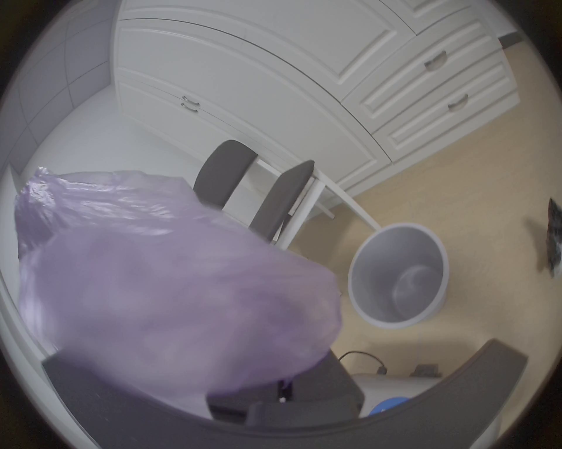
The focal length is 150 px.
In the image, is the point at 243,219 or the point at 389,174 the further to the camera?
the point at 243,219

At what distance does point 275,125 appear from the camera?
0.622m

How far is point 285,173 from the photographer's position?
0.659m

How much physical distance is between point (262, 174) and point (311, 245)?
22.14 inches

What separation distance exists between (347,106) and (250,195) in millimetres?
1016

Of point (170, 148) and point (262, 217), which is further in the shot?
point (170, 148)

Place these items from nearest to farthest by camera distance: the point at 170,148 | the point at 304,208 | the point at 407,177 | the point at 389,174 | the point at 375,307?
the point at 375,307
the point at 304,208
the point at 407,177
the point at 389,174
the point at 170,148

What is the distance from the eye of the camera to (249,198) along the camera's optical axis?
1302 mm

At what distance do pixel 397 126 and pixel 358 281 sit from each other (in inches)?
23.89

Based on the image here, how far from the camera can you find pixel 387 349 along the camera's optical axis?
32.5 centimetres

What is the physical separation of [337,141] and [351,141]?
0.201 ft

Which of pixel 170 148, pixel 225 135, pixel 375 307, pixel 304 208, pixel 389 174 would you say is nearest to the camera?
pixel 375 307

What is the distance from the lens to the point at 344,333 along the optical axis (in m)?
0.491

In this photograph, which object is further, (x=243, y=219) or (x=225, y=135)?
(x=243, y=219)

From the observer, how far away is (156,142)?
0.829m

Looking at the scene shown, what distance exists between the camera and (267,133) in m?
0.669

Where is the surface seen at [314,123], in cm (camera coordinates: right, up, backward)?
(14.4, 43.4, -56.7)

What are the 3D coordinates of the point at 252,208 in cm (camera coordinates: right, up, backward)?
(-24.4, 14.5, -129.7)

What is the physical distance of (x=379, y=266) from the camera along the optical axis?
1.255ft

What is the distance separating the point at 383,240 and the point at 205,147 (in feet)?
3.396

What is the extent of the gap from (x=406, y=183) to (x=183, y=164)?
1322 mm

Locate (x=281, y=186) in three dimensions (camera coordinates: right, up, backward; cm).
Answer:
(0.2, 15.4, -59.0)

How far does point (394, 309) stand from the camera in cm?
36.7
